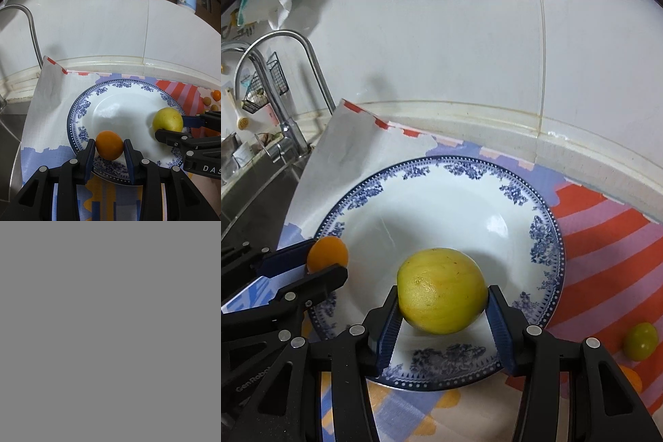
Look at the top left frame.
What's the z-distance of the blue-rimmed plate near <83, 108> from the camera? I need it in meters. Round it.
0.18 m.
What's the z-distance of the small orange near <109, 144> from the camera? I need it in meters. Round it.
0.11 m.
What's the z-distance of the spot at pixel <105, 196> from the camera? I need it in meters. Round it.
0.09 m.
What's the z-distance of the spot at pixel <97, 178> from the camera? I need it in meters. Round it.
0.11 m.
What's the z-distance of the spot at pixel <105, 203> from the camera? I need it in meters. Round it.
0.09 m.
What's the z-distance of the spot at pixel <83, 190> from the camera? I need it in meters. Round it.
0.10 m.
